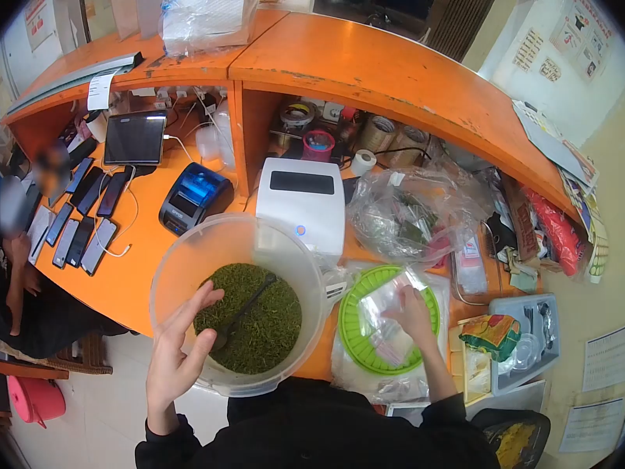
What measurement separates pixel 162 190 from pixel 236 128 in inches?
14.31

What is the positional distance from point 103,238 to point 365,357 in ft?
2.467

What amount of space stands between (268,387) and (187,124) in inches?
34.29

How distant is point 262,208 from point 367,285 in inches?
10.89

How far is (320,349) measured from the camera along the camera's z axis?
482 mm

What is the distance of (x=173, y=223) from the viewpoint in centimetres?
51.4

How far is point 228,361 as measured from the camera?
364mm

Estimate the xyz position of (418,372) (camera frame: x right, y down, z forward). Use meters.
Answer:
(0.247, 0.320, 0.455)

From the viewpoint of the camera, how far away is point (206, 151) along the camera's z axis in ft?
2.074

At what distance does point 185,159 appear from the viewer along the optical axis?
67.6cm

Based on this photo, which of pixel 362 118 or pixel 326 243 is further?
pixel 362 118

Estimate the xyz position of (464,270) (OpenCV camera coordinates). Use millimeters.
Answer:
(461, 107, 617)

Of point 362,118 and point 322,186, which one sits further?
point 362,118

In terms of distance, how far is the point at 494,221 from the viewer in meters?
0.670

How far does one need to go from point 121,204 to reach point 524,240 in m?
1.224

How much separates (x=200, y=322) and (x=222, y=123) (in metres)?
0.444

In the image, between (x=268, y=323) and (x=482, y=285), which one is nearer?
(x=268, y=323)

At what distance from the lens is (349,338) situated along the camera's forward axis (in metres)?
0.461

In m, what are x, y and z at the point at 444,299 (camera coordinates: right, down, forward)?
(0.340, 0.167, 0.535)

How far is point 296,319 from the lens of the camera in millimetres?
422

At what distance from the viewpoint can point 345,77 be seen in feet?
0.945
